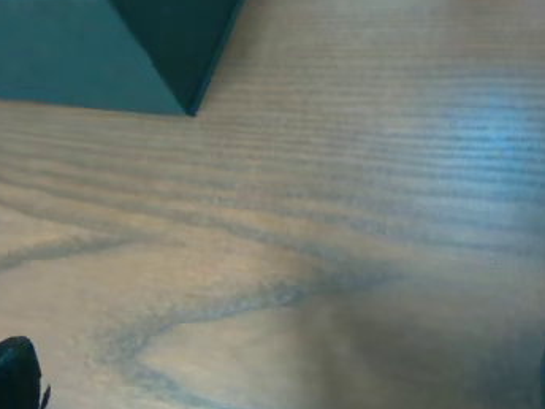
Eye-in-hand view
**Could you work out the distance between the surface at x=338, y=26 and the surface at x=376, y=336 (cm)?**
15.2

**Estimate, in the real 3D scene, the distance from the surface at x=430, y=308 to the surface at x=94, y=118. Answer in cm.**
18.8

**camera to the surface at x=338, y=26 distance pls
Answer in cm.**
25.1

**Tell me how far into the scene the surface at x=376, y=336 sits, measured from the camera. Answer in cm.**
18.1

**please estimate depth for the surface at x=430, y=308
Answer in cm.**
18.0

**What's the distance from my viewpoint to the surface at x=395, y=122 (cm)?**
21.8

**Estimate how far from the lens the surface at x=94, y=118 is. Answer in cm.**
26.6

